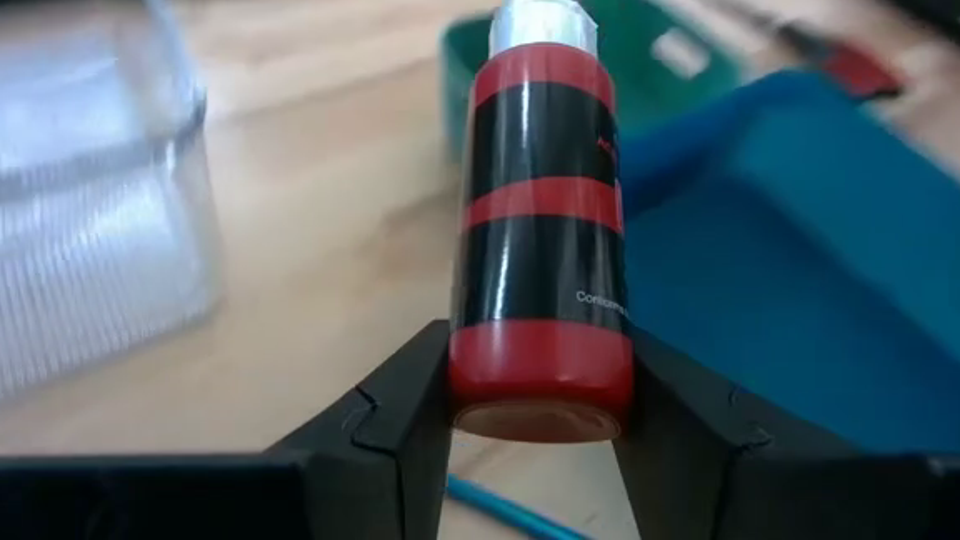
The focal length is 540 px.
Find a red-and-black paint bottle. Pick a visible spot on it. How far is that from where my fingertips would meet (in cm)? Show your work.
Where the fingertips would meet: at (529, 339), depth ≈ 11.0 cm
Red-and-black paint bottle: at (539, 340), depth ≈ 8.0 cm
Forward = object depth − fingertip depth = 8.0 − 11.0 = -3.0 cm
Right of the fingertips ≈ -0.1 cm
Down from the fingertips ≈ -0.5 cm
Distance = √(forward² + right² + down²) = √((-3.0)² + (-0.1)² + (-0.5)²) = 3.0 cm
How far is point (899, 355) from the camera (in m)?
0.269
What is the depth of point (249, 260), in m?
0.238
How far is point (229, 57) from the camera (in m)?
0.314
